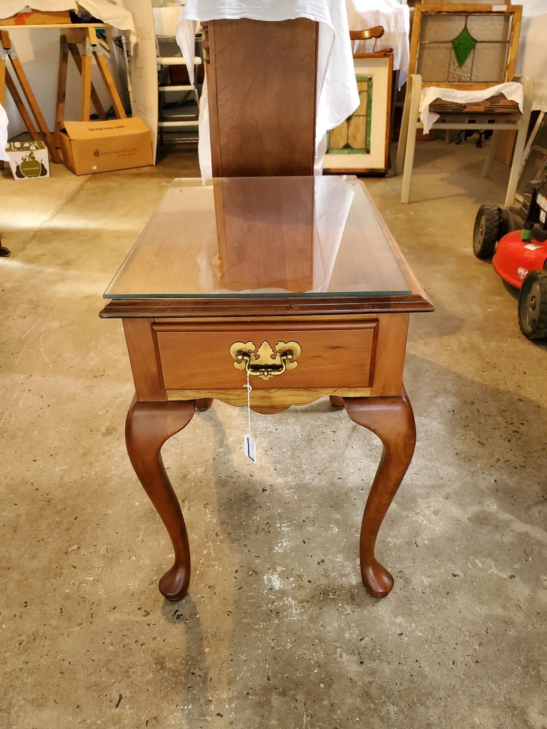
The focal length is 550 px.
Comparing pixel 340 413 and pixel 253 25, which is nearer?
pixel 253 25

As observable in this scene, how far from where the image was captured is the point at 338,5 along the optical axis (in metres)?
1.31

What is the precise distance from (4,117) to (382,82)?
85.4 inches

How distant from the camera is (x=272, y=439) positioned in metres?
1.50

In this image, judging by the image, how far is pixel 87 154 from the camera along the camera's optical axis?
370cm

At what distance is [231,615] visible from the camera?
1.05m

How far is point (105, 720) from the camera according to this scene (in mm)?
890

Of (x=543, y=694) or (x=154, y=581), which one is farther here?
(x=154, y=581)

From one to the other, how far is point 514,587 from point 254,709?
1.84 feet

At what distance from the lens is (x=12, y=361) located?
1.83 meters

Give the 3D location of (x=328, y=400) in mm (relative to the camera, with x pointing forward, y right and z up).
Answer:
(1646, 164, -107)

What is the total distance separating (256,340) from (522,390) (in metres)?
1.17

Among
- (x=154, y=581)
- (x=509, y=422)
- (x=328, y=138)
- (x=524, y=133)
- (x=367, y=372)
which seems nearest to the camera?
(x=367, y=372)

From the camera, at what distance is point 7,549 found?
1.19 meters

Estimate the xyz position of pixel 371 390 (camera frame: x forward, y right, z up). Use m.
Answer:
(0.85, 0.15, -0.04)

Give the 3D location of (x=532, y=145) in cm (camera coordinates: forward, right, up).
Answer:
(285, 135, 114)

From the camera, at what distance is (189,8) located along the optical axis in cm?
124

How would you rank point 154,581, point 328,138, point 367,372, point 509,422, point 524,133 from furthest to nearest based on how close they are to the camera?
point 328,138 > point 524,133 > point 509,422 > point 154,581 > point 367,372

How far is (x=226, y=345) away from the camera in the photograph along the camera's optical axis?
800mm

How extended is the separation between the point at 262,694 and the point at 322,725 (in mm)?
109

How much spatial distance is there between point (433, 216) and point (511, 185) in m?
0.44

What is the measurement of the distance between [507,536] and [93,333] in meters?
1.50

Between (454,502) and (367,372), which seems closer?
(367,372)
